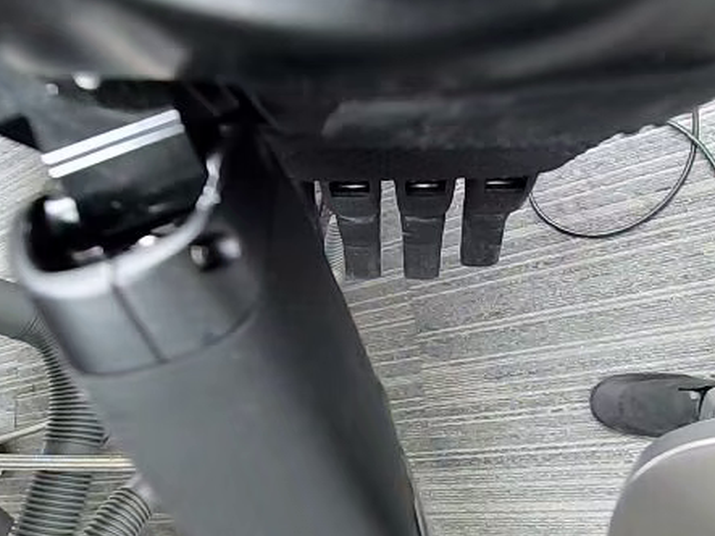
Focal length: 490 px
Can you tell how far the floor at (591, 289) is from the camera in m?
0.564m
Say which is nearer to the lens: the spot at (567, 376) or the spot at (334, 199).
The spot at (334, 199)
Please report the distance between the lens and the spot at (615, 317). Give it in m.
0.545m
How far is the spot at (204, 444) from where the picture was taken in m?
0.056m
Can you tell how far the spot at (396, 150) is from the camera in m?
0.089m
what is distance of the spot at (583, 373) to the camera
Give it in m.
0.551m
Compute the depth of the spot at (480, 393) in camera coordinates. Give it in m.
0.606m
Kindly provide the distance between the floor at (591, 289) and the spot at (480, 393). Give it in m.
0.186m
